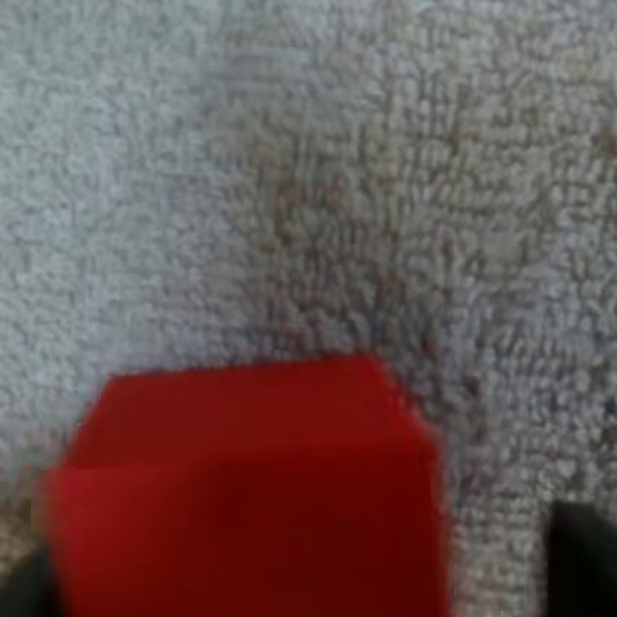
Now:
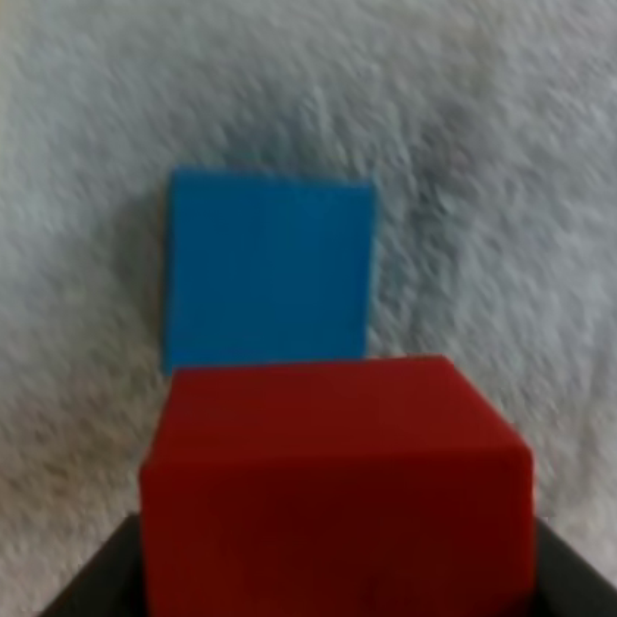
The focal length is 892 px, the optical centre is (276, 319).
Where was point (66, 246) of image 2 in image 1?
out of view
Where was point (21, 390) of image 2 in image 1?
out of view
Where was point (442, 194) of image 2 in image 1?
out of view
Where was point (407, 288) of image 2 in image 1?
out of view
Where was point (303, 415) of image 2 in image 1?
on the gripper
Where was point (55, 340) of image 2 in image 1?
out of view
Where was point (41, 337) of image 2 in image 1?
out of view
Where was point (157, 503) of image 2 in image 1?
on the gripper
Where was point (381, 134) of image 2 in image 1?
out of view
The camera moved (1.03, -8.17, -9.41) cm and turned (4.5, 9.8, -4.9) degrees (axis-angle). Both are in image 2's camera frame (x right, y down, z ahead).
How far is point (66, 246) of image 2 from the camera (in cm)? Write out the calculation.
In image 1: out of view, so can't triangulate
Depth by eye ~ 20.3 cm
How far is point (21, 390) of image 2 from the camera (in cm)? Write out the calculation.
In image 1: out of view, so can't triangulate
Depth by eye ~ 20.5 cm
